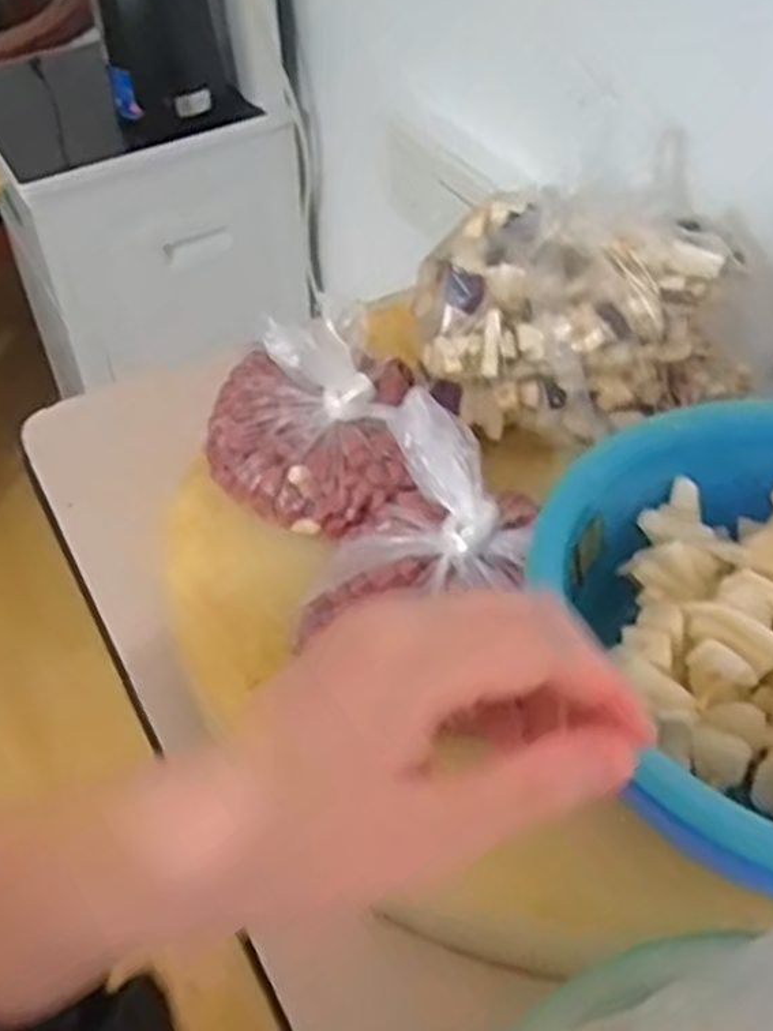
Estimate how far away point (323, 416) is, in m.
0.461
